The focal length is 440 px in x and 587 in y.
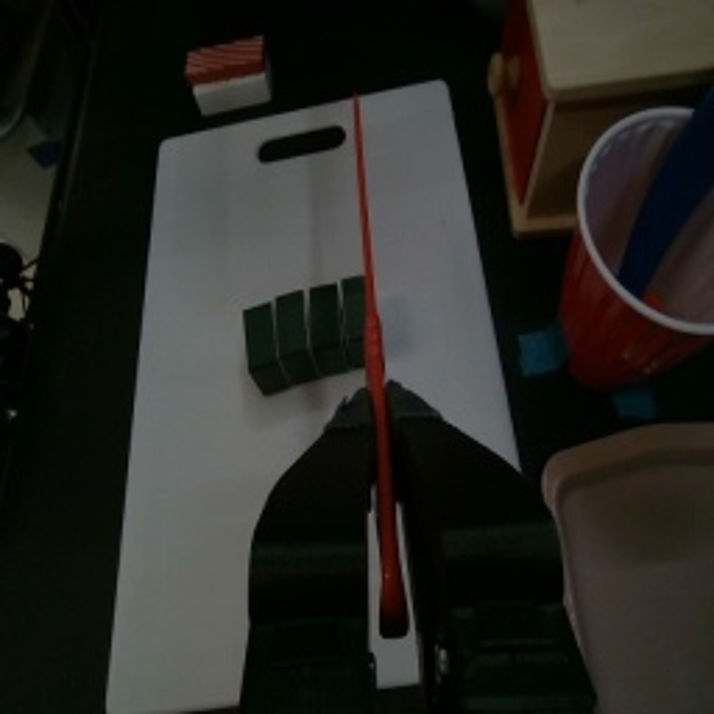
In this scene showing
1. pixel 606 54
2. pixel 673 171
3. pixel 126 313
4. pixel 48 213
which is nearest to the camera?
pixel 673 171

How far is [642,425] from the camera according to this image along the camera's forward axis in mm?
275

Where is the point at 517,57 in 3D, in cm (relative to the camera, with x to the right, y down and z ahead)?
(11.5, -16.5, 31.6)

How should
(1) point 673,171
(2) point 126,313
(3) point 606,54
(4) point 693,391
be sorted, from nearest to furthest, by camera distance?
1. (1) point 673,171
2. (3) point 606,54
3. (4) point 693,391
4. (2) point 126,313

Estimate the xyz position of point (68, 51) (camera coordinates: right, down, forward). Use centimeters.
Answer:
(-32.5, -25.6, 48.2)

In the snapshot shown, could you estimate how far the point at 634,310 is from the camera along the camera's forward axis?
0.196 m

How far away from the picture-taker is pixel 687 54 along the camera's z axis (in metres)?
0.246

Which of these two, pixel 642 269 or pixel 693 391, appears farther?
pixel 693 391

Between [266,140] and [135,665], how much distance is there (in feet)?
1.065

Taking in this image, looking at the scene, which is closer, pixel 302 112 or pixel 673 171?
pixel 673 171

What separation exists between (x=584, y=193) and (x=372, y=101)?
242 millimetres

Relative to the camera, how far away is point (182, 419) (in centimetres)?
32.0

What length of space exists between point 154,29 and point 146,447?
1.193ft

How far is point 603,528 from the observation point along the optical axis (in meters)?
0.259

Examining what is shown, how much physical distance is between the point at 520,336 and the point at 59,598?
0.341 meters

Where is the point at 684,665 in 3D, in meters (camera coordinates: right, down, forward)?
(0.175, 0.124, 0.233)

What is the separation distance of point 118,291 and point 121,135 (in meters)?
0.141

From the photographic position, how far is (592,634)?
242 mm

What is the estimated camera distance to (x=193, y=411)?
1.051 feet

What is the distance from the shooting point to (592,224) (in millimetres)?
250

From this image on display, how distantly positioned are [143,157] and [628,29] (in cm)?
39.8

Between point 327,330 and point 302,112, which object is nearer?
point 327,330

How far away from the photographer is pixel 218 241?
368 millimetres
